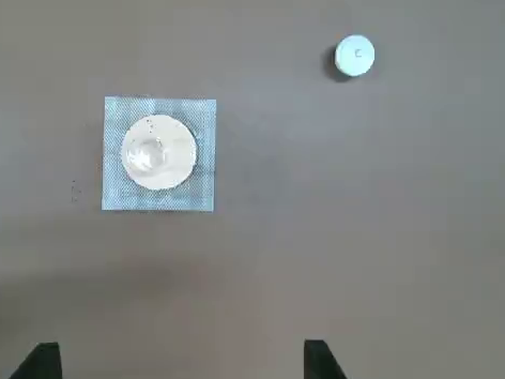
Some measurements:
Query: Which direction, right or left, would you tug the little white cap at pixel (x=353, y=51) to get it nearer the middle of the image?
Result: left
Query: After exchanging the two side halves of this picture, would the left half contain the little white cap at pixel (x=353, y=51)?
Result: yes
